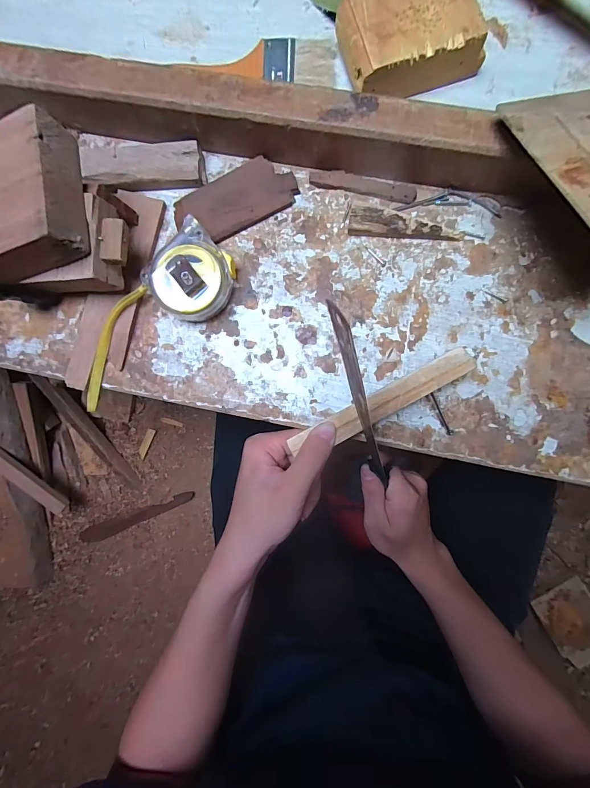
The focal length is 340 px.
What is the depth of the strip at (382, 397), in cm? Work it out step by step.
Opposite edges: (291, 454), (472, 354)
Physical size ≈ 16.5 cm
Apparent size = √((472 - 291)² + (454 - 354)²) = 207 px
Distance = focal length · physical size / apparent size = 340 · 16.5 / 207 = 27.1 cm
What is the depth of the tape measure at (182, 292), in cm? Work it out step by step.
Opposite edges: (217, 246), (87, 412)
Physical size ≈ 18.0 cm
Apparent size = √((217 - 87)² + (412 - 246)²) = 211 px
Distance = focal length · physical size / apparent size = 340 · 18.0 / 211 = 29.0 cm
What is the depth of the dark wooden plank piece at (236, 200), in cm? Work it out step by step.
Opposite edges: (178, 229), (287, 172)
Physical size ≈ 11.2 cm
Apparent size = √((287 - 178)² + (229 - 172)²) = 123 px
Distance = focal length · physical size / apparent size = 340 · 11.2 / 123 = 31.0 cm
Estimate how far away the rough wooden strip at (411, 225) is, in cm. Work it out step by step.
Opposite edges: (347, 227), (464, 235)
Physical size ≈ 10.1 cm
Apparent size = √((464 - 347)² + (235 - 227)²) = 117 px
Distance = focal length · physical size / apparent size = 340 · 10.1 / 117 = 29.4 cm
